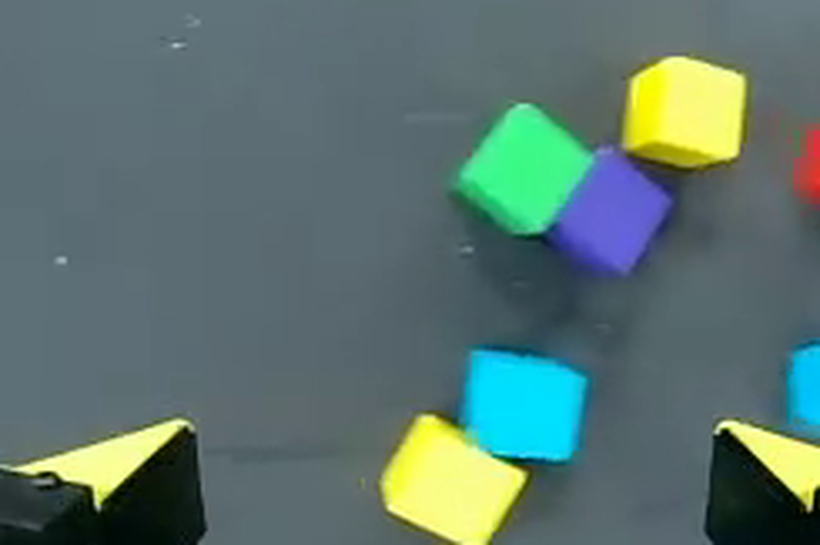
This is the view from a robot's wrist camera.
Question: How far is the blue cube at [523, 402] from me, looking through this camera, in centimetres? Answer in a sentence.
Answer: The depth of the blue cube at [523, 402] is 21.2 centimetres.

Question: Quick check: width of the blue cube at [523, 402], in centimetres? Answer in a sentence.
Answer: From the image, the width of the blue cube at [523, 402] is estimated at 3.9 centimetres.

